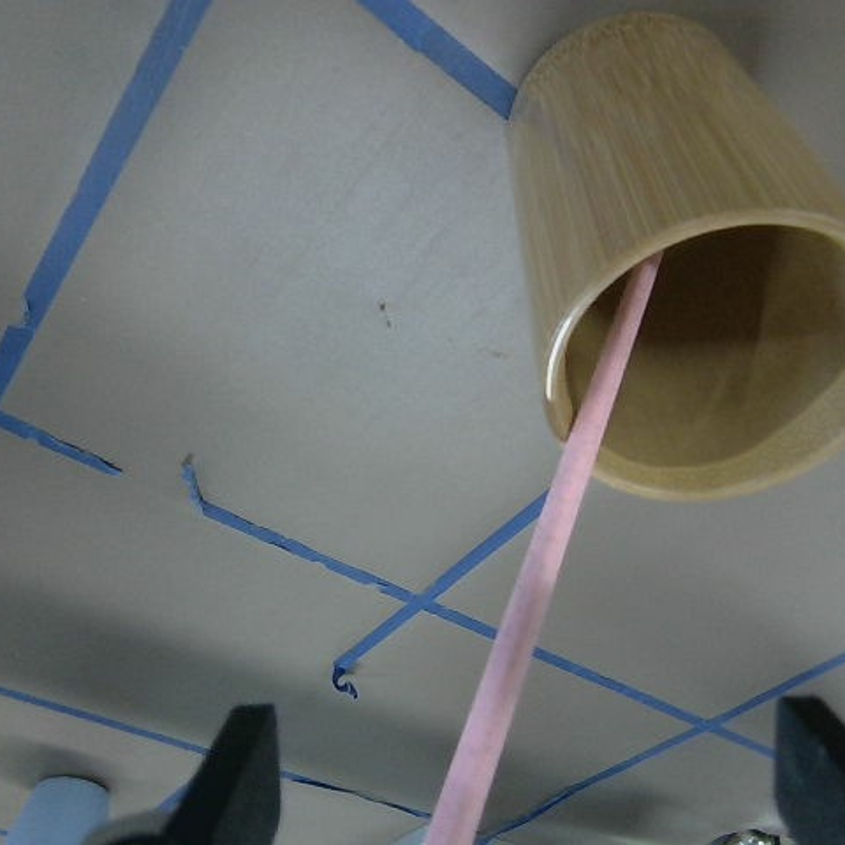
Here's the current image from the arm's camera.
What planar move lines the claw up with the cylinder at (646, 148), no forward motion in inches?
I'd say 1.2 inches to the right and 4.6 inches up.
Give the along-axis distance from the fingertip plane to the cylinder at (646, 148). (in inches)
Estimated 1.5 inches.
